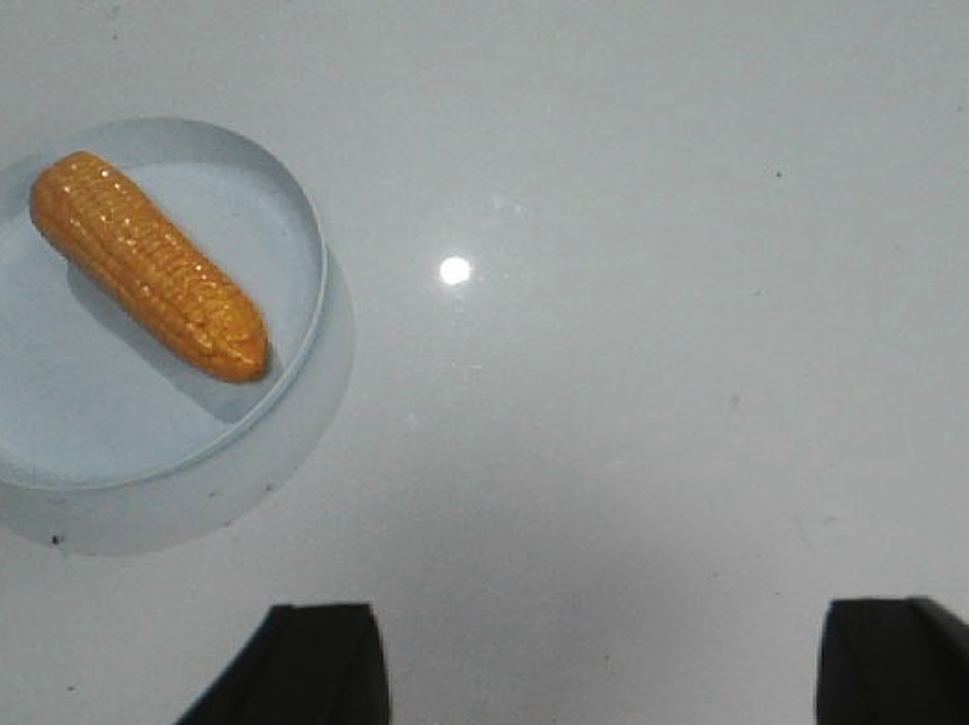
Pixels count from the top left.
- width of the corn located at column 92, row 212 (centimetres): 4
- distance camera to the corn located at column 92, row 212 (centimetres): 39
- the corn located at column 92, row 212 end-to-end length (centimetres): 13
